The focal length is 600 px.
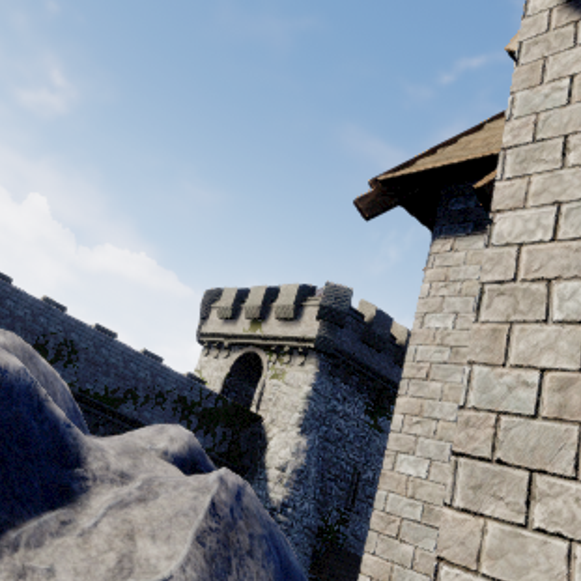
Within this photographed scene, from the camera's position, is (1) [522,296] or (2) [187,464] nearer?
(1) [522,296]

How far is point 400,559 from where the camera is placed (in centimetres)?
615

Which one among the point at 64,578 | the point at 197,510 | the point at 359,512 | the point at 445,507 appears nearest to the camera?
the point at 445,507

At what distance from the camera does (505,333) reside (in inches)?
107

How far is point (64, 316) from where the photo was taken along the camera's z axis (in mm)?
23692

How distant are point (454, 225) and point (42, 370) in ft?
15.9

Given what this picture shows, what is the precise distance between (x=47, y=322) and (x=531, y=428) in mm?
23266

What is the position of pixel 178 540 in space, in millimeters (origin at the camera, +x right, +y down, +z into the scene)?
(-620, 1270, 3393)

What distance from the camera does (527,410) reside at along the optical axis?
8.31ft

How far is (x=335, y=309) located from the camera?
29742 mm

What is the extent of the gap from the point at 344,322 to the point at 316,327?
138cm

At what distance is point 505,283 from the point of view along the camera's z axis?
281 centimetres

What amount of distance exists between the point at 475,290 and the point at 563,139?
13.0 ft

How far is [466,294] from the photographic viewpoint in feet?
22.4

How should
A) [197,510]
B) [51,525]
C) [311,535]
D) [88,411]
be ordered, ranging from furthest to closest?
[311,535], [88,411], [197,510], [51,525]

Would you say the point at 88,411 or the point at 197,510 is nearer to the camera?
the point at 197,510

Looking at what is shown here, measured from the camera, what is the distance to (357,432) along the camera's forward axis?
31.2m

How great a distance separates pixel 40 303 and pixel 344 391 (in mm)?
15061

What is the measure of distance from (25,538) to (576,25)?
373cm

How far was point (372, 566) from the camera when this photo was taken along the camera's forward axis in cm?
630

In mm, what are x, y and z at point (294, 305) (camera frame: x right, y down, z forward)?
(-8, 481, 31253)

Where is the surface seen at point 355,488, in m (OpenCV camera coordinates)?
(2.69, 8.73, 30.80)

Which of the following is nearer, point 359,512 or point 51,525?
point 51,525
